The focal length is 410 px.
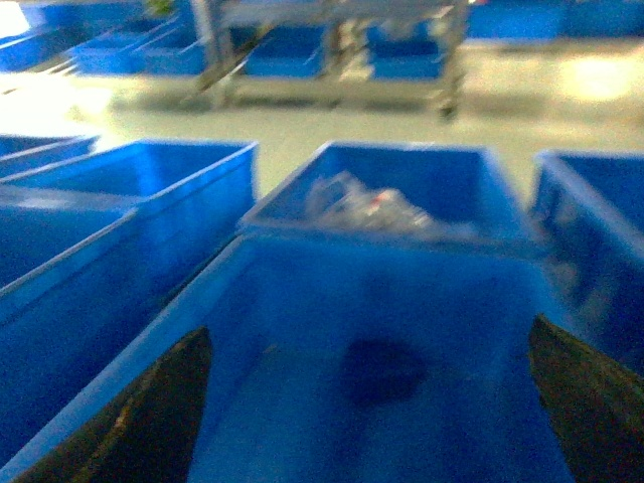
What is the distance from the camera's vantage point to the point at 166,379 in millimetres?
81

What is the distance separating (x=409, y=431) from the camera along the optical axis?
0.405 m

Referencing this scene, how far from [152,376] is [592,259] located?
1.901ft

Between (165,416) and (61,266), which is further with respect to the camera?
(61,266)

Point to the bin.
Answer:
[303, 273]

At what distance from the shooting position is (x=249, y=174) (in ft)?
2.916

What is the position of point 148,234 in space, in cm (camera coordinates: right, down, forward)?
(-25.5, -2.4, 56.8)

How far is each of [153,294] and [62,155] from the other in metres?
0.553

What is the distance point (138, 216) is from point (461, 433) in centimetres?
46.2

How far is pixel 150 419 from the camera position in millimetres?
73

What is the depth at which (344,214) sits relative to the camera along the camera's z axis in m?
0.661

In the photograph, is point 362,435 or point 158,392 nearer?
point 158,392

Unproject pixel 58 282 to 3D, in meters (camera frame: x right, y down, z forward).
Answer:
(-0.274, 0.031, 0.408)

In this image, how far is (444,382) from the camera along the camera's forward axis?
0.454 m

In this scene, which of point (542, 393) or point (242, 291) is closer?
point (542, 393)

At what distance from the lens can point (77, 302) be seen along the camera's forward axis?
0.435 meters

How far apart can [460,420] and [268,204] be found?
343 mm

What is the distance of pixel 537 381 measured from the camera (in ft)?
0.315
